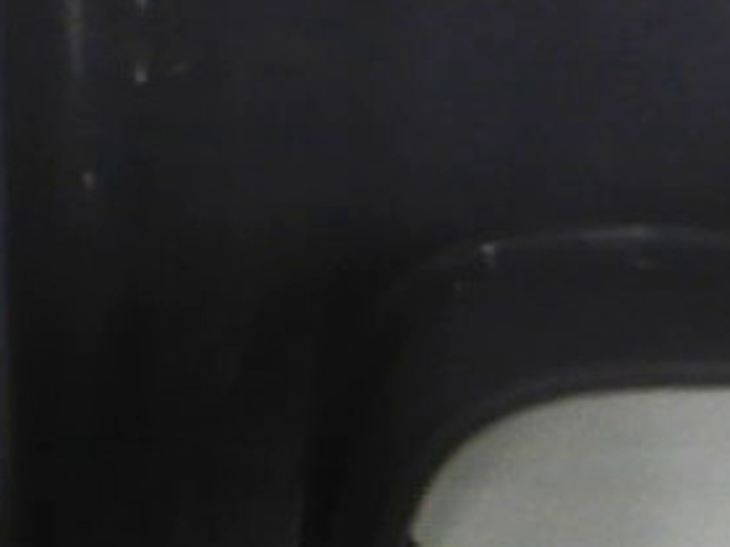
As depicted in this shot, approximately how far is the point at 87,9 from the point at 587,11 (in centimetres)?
4.0

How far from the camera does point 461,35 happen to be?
107 mm

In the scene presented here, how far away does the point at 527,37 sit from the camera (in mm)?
108

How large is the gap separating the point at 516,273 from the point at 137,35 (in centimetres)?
4.0

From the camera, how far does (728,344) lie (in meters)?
0.122

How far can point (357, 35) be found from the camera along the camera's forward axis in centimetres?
10.5

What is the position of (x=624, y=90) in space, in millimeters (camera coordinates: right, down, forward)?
(21, -15, 111)

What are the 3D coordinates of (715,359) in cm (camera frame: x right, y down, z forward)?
(3.1, 0.8, 12.3)

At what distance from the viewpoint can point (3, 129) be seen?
10.3cm

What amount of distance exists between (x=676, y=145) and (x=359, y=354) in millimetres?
32

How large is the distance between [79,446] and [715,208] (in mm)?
59

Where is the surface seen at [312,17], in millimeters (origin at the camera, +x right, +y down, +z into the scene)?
(-4, -21, 104)

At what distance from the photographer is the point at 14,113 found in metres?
0.102

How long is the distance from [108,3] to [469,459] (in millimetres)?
54

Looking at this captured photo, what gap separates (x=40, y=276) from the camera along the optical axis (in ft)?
0.354

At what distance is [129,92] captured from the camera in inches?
4.05

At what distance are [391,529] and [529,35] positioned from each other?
45 mm

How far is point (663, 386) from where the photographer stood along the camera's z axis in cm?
12.4
